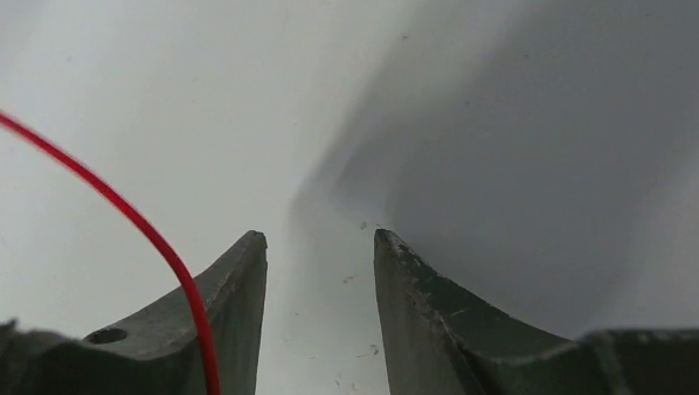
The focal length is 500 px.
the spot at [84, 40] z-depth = 230 millimeters
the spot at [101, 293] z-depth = 225 millimeters
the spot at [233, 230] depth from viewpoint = 183 millimeters
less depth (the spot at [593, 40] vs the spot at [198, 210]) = the spot at [593, 40]
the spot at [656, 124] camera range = 117 millimeters
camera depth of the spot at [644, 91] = 119 millimeters
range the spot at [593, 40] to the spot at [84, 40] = 217 millimeters
